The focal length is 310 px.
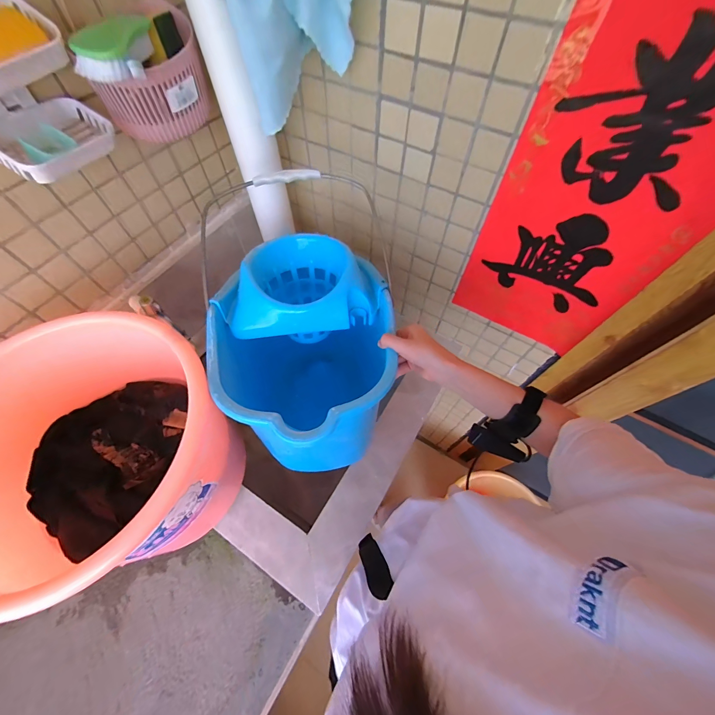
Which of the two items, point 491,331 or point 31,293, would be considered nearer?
point 31,293

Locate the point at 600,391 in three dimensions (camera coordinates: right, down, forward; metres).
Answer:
(0.517, 0.072, 0.658)

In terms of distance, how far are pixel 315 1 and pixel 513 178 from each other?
325 mm

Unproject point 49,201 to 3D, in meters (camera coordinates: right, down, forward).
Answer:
(-0.459, -0.233, 0.461)

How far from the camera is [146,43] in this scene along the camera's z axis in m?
0.412

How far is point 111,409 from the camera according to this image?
1.763 feet

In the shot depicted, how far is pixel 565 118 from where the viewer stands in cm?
36.5

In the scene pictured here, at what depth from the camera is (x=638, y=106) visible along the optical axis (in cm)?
32.6

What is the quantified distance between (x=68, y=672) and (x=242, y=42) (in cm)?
105.1

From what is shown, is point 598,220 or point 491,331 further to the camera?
point 491,331

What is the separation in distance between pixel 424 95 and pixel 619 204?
29.6 cm

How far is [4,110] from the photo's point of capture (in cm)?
38.0

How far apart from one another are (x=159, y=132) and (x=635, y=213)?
0.698 metres

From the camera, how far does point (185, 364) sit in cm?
41.2

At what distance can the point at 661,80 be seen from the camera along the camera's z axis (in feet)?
0.992

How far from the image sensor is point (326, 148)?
1.870ft

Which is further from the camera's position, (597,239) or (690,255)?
(597,239)

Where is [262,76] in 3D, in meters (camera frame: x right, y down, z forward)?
(-0.125, -0.367, 0.404)

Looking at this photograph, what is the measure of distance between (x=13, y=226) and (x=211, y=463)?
438 millimetres

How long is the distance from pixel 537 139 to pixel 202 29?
448mm

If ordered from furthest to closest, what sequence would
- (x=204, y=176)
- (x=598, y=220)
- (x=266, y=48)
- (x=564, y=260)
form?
(x=204, y=176) > (x=564, y=260) > (x=598, y=220) > (x=266, y=48)

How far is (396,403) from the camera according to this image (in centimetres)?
69.5

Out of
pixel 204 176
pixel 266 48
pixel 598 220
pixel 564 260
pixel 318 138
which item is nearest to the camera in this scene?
pixel 266 48
